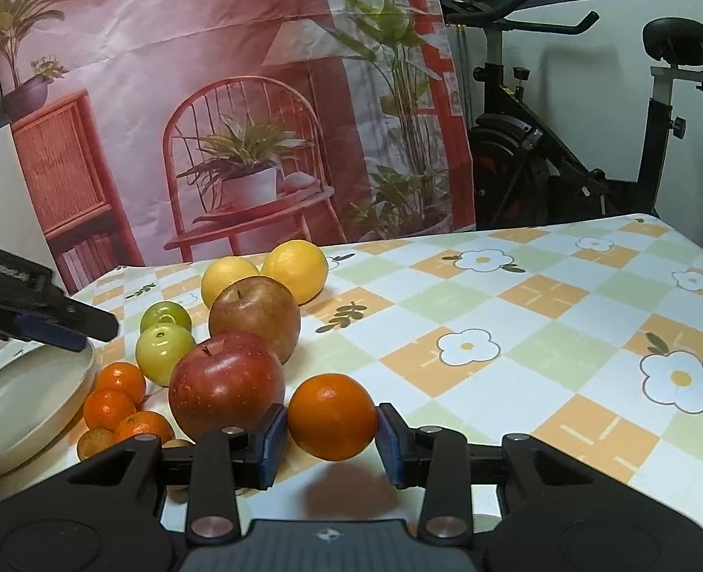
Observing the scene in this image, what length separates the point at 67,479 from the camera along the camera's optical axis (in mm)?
56

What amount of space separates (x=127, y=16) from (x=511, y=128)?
3.762ft

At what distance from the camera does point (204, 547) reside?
49 mm

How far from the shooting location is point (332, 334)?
299 mm

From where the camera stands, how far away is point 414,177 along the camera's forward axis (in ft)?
3.873

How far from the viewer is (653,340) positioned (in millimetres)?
206

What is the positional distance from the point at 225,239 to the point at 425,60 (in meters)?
0.809

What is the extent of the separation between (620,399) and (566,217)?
1142 mm

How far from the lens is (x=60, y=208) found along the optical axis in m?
0.733

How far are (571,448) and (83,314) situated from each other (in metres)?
0.270

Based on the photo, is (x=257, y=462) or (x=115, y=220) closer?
(x=257, y=462)

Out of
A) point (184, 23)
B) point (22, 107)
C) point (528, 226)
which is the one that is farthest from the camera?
point (528, 226)

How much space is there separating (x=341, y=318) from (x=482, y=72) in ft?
3.960

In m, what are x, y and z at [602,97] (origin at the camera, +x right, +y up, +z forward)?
(0.856, 0.652, 1.050)

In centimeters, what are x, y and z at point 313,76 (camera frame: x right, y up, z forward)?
(-9.4, 55.3, 94.9)

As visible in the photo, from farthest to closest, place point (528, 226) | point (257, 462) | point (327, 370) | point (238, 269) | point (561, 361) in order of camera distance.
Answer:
point (528, 226) → point (238, 269) → point (327, 370) → point (561, 361) → point (257, 462)

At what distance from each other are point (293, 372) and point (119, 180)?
788 millimetres

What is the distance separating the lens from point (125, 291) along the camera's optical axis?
0.524m

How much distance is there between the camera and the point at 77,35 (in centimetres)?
63.1

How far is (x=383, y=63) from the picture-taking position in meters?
1.030

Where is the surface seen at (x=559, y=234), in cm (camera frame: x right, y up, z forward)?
(23.1, 6.0, 39.8)

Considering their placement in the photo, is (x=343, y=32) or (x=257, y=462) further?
(x=343, y=32)
